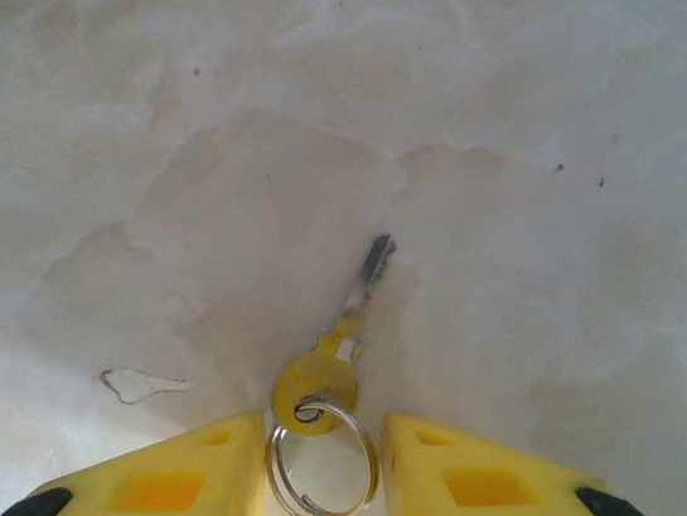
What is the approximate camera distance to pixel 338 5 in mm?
87

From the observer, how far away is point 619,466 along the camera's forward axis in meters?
0.097

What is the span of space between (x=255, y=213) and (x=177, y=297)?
0.021 m

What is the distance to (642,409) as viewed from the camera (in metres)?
0.096

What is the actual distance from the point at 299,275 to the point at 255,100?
33mm

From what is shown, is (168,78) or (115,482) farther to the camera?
(168,78)

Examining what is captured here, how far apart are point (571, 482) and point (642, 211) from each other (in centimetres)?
5.2

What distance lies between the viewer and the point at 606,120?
0.296 ft

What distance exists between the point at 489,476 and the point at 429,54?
0.229 feet

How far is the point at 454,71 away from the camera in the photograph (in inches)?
3.49

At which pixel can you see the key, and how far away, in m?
(335, 365), 0.093 m

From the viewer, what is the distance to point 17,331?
91mm

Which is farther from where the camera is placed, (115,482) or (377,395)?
(377,395)

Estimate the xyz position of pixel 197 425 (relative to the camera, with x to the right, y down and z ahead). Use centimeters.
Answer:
(-2.8, 3.2, 9.4)

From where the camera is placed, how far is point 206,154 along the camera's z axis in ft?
0.292

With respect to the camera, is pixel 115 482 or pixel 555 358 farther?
pixel 555 358

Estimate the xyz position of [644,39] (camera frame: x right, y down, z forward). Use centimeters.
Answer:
(5.4, -3.9, 8.9)

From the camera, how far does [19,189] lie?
0.291 ft
